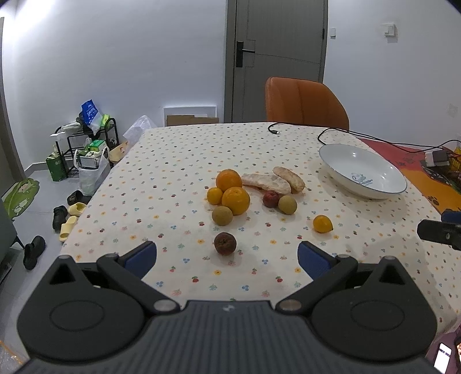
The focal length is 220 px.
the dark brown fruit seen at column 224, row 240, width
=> 2.7 centimeters
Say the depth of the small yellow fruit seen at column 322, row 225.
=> 27.0 centimeters
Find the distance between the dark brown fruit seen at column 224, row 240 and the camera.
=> 24.0 centimeters
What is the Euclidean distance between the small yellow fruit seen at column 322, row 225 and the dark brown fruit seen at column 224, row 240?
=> 13.5 centimeters
